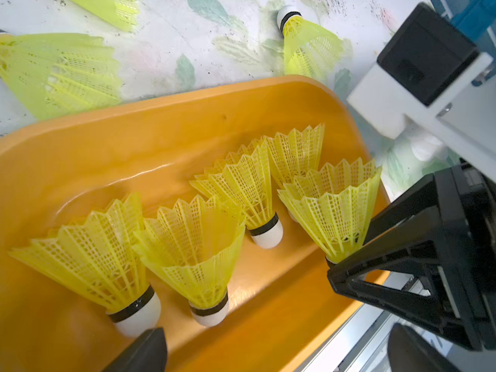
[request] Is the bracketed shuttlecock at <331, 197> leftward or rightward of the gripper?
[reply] right
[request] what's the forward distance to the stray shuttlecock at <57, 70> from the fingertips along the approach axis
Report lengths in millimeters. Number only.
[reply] 102
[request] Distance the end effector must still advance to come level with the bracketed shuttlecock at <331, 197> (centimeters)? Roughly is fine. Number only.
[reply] 7
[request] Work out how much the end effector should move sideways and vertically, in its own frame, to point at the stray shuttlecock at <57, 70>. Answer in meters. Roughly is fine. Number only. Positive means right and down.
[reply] (-0.13, -0.08)
